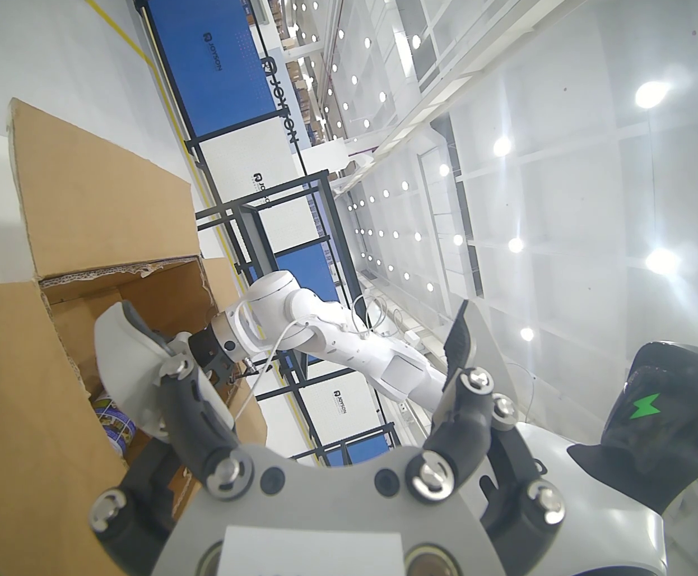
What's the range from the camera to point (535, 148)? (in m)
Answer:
Approximately 3.97 metres.
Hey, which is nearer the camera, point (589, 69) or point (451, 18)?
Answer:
Point (589, 69).
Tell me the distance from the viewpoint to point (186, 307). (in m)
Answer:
Approximately 0.45 metres.
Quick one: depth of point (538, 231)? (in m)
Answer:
Approximately 4.31 metres.
